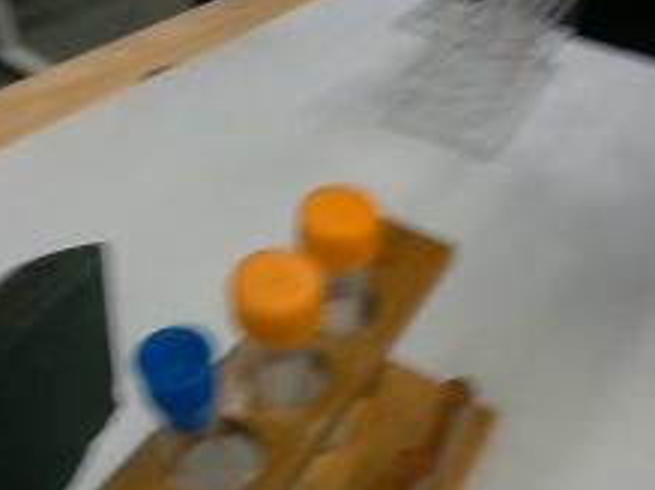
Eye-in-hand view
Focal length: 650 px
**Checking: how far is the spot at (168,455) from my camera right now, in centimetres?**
Looks like 14.2 centimetres.

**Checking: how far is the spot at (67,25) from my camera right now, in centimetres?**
194.9 centimetres, roughly.

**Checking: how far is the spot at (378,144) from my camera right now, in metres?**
Looks like 0.417 metres.

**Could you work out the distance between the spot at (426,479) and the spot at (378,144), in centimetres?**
Looks like 27.7 centimetres.

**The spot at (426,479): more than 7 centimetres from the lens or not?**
Yes.

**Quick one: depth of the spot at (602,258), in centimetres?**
Estimated at 34.7 centimetres.

